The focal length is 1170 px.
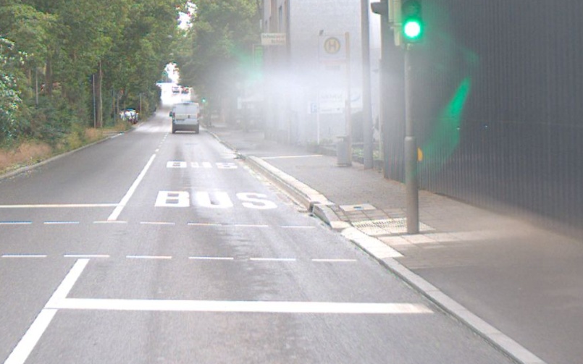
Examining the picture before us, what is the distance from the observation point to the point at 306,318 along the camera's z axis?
9.37 m

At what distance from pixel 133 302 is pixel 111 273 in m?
1.88

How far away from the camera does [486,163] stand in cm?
1749

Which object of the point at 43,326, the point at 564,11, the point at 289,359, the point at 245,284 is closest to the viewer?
the point at 289,359

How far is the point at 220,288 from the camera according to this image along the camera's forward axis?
35.3 feet

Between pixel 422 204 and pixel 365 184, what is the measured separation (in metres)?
4.58

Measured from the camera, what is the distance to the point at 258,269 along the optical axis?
39.7 feet

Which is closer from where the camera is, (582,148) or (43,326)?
(43,326)

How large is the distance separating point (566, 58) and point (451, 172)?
603cm

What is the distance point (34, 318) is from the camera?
8937 mm

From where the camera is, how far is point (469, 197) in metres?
18.8

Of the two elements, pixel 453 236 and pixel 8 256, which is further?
pixel 453 236

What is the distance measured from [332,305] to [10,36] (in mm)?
26830

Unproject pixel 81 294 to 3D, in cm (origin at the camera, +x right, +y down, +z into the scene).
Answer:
(-187, 95, 1037)

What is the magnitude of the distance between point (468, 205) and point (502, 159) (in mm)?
1799

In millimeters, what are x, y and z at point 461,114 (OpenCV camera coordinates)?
(2729, -1041, 19036)

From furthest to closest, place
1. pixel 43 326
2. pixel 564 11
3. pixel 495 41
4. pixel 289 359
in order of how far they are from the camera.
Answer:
pixel 495 41 → pixel 564 11 → pixel 43 326 → pixel 289 359

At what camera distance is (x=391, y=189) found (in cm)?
2195

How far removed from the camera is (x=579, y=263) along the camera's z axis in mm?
11917

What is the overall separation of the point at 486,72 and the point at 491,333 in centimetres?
936

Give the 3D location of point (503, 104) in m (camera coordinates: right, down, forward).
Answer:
(2.96, -1.04, 16.60)

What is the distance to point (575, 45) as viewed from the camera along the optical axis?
44.7 feet

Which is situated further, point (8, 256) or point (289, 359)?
point (8, 256)
